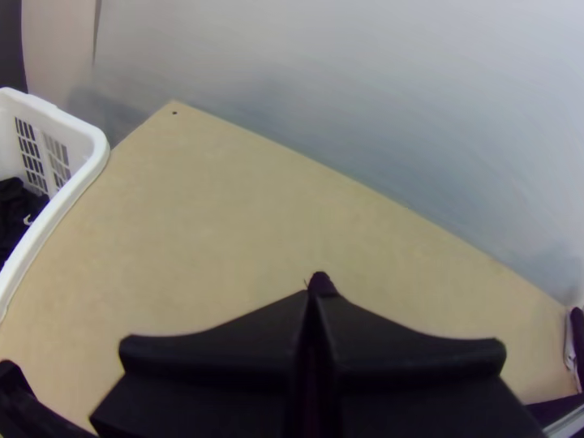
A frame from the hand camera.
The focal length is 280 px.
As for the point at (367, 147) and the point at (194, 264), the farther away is the point at (367, 147).
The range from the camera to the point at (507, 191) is 42.5 cm.
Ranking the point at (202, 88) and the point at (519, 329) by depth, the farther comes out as the point at (202, 88).
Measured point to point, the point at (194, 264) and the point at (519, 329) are 49.4 cm apart.
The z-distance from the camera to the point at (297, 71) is 41.6 cm.
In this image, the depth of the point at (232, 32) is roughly 39.1 cm.
